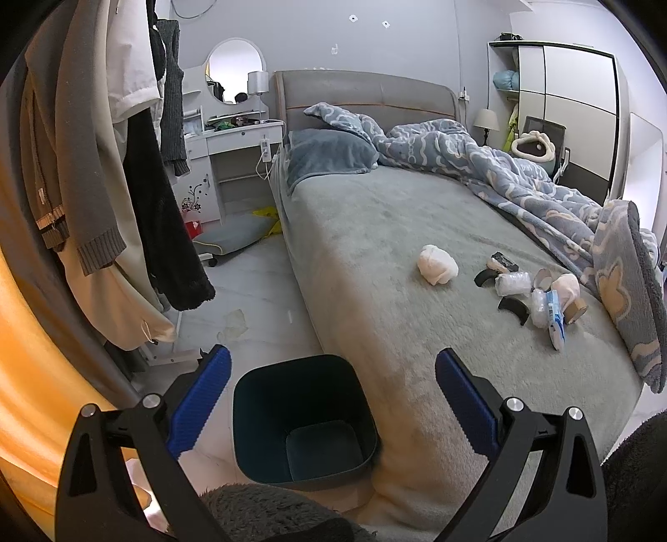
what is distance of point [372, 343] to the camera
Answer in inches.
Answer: 13.7
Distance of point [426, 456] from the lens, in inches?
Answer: 8.1
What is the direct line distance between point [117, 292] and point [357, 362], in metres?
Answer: 0.485
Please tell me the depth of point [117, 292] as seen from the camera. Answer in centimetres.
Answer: 38.2
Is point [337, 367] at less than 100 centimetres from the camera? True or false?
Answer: true
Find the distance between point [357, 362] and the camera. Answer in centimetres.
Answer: 39.4
